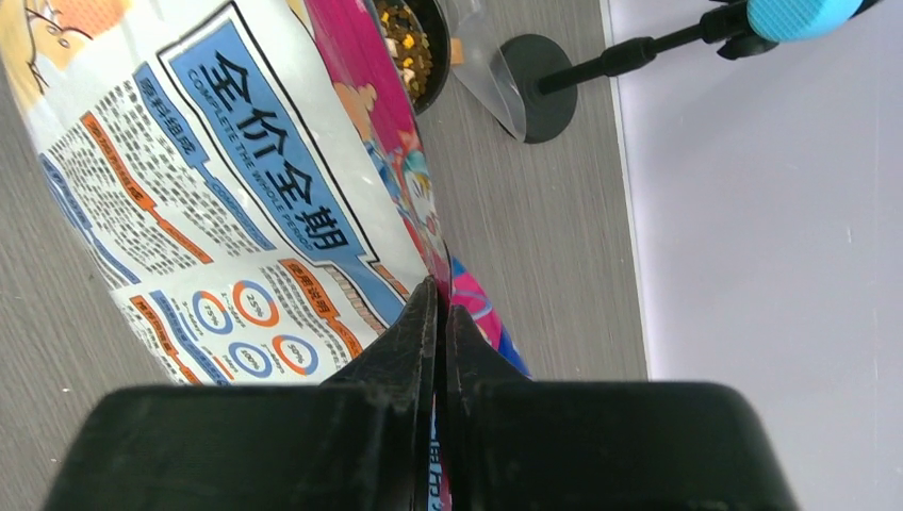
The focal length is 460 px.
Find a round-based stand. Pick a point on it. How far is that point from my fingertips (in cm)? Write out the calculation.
Where the fingertips would meet: pixel (444, 309), depth ≈ 14.9 cm
Round-based stand: pixel (535, 55), depth ≈ 47.1 cm
Forward = object depth − fingertip depth = 47.1 − 14.9 = 32.2 cm
Right of the fingertips ≈ 8.6 cm
Down from the fingertips ≈ -22.3 cm
Distance = √(forward² + right² + down²) = √(32.2² + 8.6² + (-22.3)²) = 40.1 cm
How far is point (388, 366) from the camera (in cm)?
8.9
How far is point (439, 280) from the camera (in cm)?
13.6
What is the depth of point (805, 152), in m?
0.429
